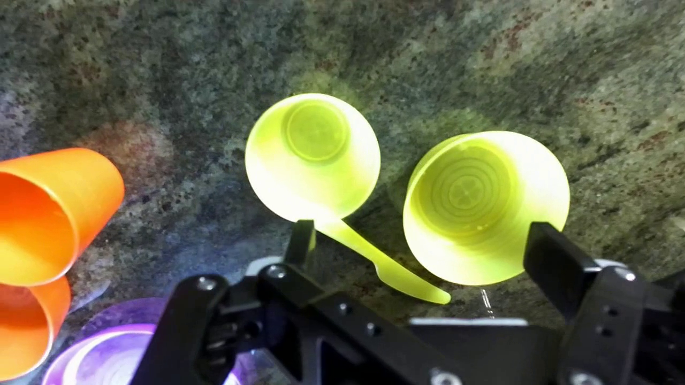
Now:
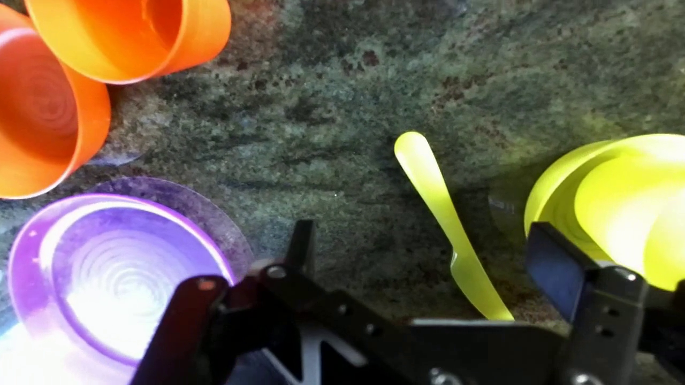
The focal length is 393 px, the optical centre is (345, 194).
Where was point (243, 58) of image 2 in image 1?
[143, 193]
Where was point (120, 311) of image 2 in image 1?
out of view
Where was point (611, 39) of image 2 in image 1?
[409, 66]
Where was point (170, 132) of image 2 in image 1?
[118, 268]
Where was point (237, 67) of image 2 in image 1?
[143, 201]
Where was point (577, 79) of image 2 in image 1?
[400, 105]
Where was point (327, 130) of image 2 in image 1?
[234, 217]
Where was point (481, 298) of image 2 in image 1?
[413, 287]
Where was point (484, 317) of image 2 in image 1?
[424, 300]
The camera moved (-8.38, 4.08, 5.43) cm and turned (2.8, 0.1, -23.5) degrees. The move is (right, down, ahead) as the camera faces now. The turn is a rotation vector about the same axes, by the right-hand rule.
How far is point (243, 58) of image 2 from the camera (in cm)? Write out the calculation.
Match in image 1: (143, 193)
Lens distortion: small
Without the rotation = (143, 193) rotated by (-2.8, -0.1, 23.5) degrees = (156, 131)
Disparity in x = 156 - 243 = -87 px
Pixels from centre = 156 - 345 = -189 px
Depth = (focal length · move right - pixels from centre · move ahead) / disparity = (393 · (-8.38) - (-189) · 5.43) / (-87) = (-3293.34 - (-1026.27)) / (-87) = -2267.07 / (-87) = 26.1 cm
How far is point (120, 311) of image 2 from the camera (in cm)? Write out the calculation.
Match in image 1: out of view, so can't triangulate
Depth by eye ≈ 33.1 cm
